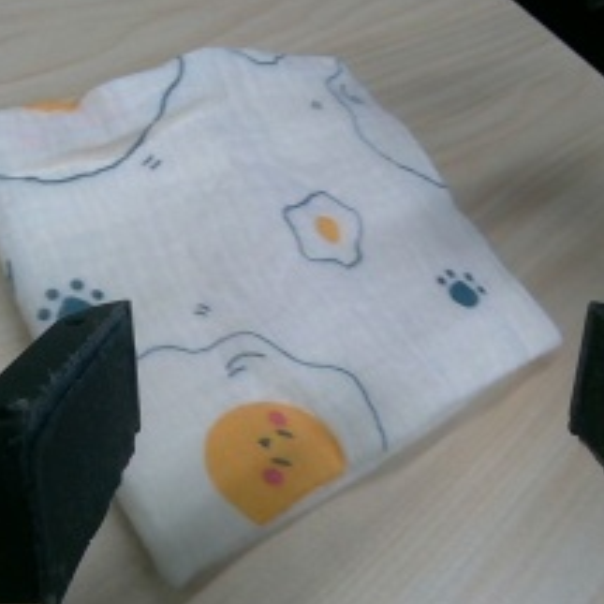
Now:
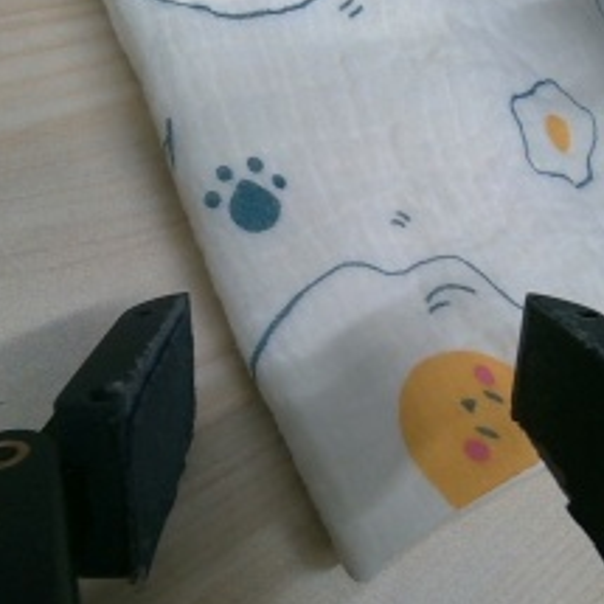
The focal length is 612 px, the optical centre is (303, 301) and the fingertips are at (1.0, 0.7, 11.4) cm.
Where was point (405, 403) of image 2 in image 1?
[210, 445]
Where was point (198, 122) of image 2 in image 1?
[30, 259]
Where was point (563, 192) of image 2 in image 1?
[333, 272]
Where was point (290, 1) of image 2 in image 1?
[103, 164]
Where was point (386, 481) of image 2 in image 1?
[193, 507]
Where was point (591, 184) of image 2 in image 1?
[360, 263]
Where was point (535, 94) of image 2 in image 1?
[307, 203]
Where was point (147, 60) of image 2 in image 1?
out of view
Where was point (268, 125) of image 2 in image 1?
[87, 254]
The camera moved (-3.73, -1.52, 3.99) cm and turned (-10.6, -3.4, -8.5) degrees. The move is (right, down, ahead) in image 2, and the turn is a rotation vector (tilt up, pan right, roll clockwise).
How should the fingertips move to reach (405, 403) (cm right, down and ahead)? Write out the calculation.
Same point in image 1: (210, 445)
Lens distortion: small
With the camera's turn undone = (210, 445) rotated by (10.6, 3.4, 8.5) degrees = (237, 317)
Parallax in x = 237 − 405 = -168 px
Pixels from centre = 237 − 303 = -66 px
Depth = (focal length × move right − pixels from centre × move ahead) ÷ parallax = (612 × (-3.73) − (-66) × 3.99) ÷ (-168) = (-2282.76 − (-263.34)) ÷ (-168) = -2019.42 ÷ (-168) = 12.0 cm
Right of the camera = (x − centre x) × depth ÷ focal length = (405 − 303) × 12.0 ÷ 612 = 2.0 cm
Down from the camera = (y − centre y) × depth ÷ focal length = (403 − 301) × 12.0 ÷ 612 = 2.0 cm
Offset = (right, down, depth) − fingertips = (2.0, 2.0, 12.0) − (1.0, 0.7, 11.4) = (1.0, 1.3, 0.6) cm
Would the fingertips close on that exact spot? maybe
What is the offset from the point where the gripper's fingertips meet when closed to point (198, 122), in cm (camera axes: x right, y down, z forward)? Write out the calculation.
Same point in image 1: (30, 259)
Lens distortion: small
With the camera's turn undone = (30, 259) rotated by (10.6, 3.4, 8.5) degrees = (81, 107)
Parallax in x = 81 − 198 = -117 px
Pixels from centre = 81 − 303 = -222 px
Depth = (focal length × move right − pixels from centre × move ahead) ÷ parallax = (612 × (-3.73) − (-222) × 3.99) ÷ (-117) = (-2282.76 − (-885.78)) ÷ (-117) = -1396.98 ÷ (-117) = 11.9 cm
Right of the camera = (x − centre x) × depth ÷ focal length = (198 − 303) × 11.9 ÷ 612 = -2.0 cm
Down from the camera = (y − centre y) × depth ÷ focal length = (122 − 301) × 11.9 ÷ 612 = -3.5 cm
Offset = (right, down, depth) − fingertips = (-2.0, -3.5, 11.9) − (1.0, 0.7, 11.4) = (-3.0, -4.2, 0.5) cm
Would the fingertips close on that exact spot? no
